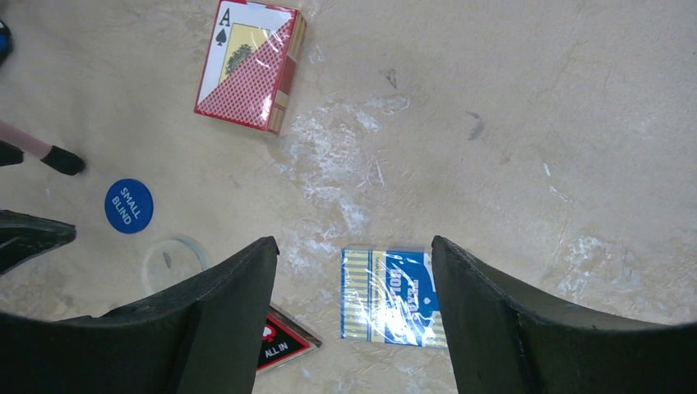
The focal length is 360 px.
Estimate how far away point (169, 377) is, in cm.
6.4
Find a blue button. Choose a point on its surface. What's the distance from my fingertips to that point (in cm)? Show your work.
Where the fingertips would meet: at (350, 265), depth ≈ 14.8 cm
Blue button: at (129, 205), depth ≈ 31.2 cm
Ahead = object depth - fingertip depth = 31.2 - 14.8 = 16.4 cm
Right of the fingertips ≈ -19.7 cm
Down from the fingertips ≈ -2.3 cm
Straight-line distance = sqrt(ahead^2 + right^2 + down^2) = sqrt(16.4^2 + (-19.7)^2 + (-2.3)^2) = 25.7 cm
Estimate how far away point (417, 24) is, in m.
0.256
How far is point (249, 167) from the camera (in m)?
0.288
